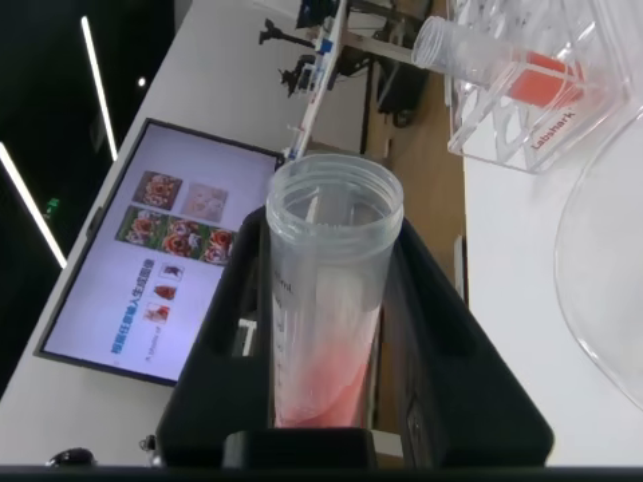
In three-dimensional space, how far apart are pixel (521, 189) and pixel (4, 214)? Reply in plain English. roughly 5.52 m
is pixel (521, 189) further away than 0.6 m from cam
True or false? false
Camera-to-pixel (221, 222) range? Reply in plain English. Depth: 3.15 m.
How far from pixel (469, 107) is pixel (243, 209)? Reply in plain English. I get 2.99 m.
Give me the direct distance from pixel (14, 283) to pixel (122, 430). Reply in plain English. It comes to 3.33 m.
